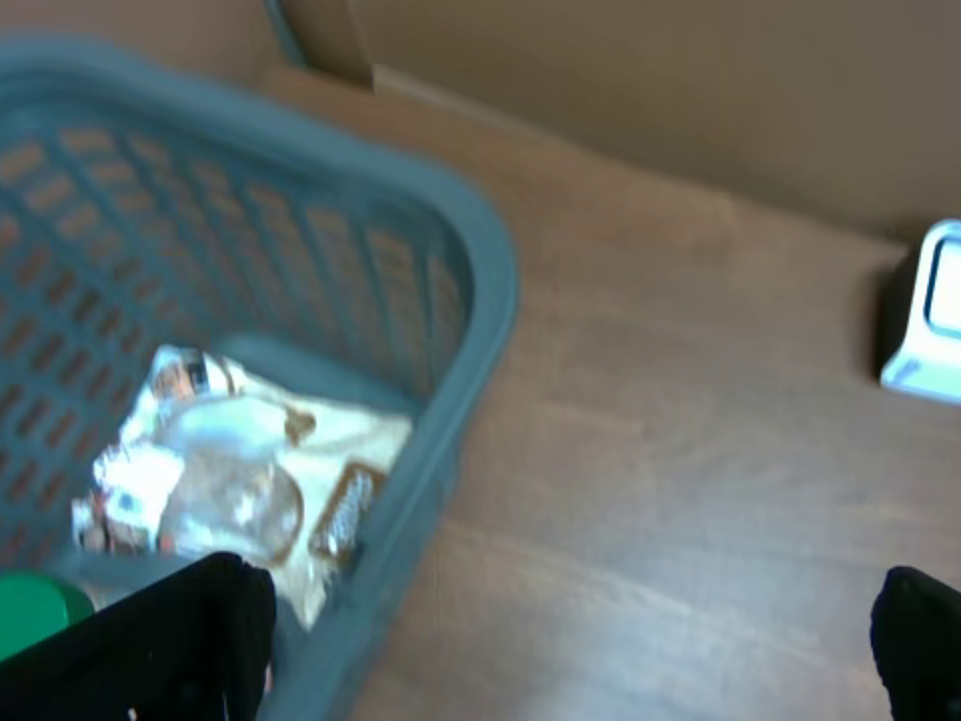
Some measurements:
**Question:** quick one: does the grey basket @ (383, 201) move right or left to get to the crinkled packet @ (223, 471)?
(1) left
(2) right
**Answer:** 1

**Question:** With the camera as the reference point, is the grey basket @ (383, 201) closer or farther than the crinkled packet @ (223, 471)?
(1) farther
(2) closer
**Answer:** 2

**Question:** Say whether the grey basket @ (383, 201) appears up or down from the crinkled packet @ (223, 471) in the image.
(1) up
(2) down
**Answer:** 1

